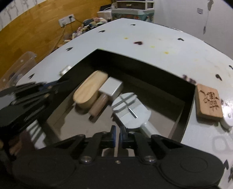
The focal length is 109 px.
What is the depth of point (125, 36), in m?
0.362
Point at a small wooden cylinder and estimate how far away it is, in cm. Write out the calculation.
Position in the image: (99, 107)
Edges: (91, 116), (106, 94)
Span in the image = sqrt((106 - 91)^2 + (116 - 94)^2) = 27 px
Physical span ≈ 4.7 cm
Depth = focal length * physical span / span in the image = 109 * 4.7 / 27 = 19.0 cm
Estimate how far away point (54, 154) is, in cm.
5.3
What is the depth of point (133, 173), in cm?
4.4
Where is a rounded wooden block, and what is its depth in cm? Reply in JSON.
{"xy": [89, 90], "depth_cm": 19.4}
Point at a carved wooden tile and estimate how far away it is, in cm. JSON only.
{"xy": [208, 102], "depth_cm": 16.0}
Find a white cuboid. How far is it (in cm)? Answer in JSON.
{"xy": [112, 87], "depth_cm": 19.6}
